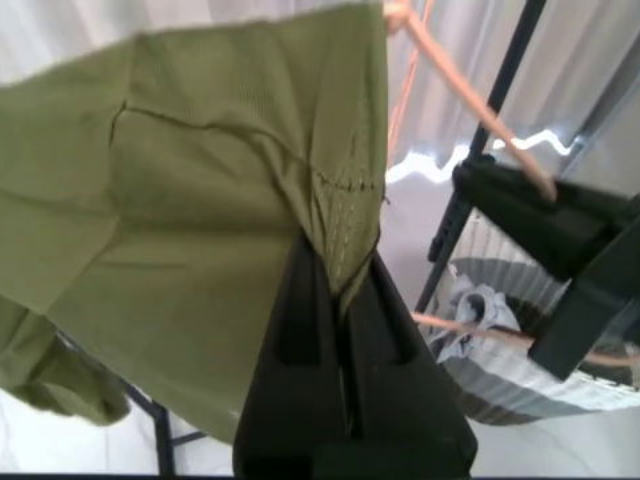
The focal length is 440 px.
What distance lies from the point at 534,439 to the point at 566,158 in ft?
3.746

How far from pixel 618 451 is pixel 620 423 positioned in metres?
0.079

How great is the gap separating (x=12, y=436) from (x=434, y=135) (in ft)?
5.488

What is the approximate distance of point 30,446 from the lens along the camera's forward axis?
1091 millimetres

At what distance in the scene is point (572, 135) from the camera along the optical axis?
1807mm

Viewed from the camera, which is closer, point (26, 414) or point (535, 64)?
point (26, 414)

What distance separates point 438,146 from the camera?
1686 mm

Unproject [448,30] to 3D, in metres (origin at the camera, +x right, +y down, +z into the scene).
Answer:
(0.391, -0.640, 1.327)

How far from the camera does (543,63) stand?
1.516 meters

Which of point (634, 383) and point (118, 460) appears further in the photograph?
point (118, 460)

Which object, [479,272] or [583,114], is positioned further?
[583,114]

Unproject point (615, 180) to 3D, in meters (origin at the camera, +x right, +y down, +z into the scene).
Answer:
(1.032, -0.208, 1.559)

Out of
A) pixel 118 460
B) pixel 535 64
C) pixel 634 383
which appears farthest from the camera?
pixel 535 64

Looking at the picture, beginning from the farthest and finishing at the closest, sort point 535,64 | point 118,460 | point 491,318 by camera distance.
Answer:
point 535,64 > point 118,460 > point 491,318

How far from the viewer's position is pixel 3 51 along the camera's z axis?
96.0 cm

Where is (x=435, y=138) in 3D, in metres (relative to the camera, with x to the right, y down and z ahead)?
(0.439, -0.389, 1.666)

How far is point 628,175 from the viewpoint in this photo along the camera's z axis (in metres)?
1.516

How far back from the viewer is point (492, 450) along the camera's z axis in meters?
1.154

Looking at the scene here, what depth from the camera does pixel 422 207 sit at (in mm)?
1659

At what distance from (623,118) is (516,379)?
109.3cm

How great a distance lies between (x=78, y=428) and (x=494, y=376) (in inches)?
42.45

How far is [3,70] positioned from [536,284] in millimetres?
1455

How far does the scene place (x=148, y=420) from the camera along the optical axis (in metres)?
1.147
